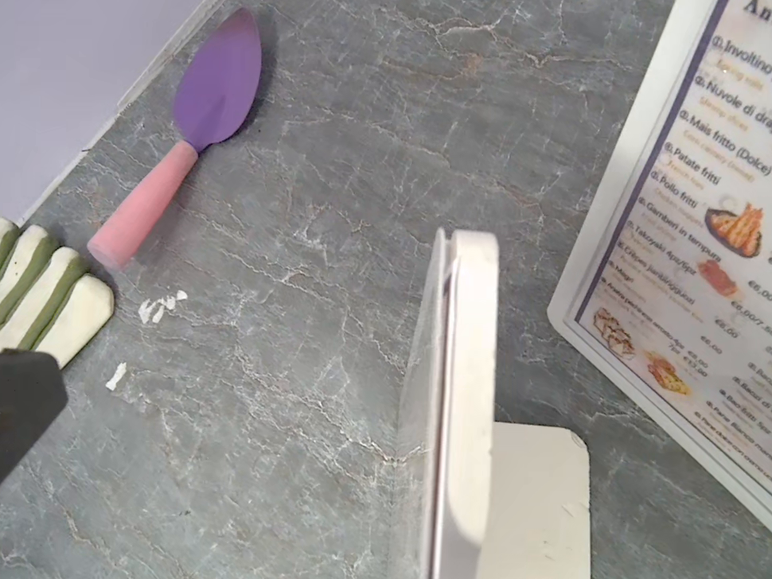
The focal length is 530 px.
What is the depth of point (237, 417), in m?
0.34
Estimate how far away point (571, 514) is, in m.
0.28
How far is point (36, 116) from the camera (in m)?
0.43
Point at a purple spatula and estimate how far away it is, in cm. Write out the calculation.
Pixel: (214, 99)
Opposite edges: (117, 268), (256, 22)
Span in pixels = sqrt((256 - 117)**2 + (268 - 22)**2) = 283 px
Actual span ~ 20.6 cm
Depth = focal length * actual span / span in pixels = 530 * 20.6 / 283 = 38.6 cm
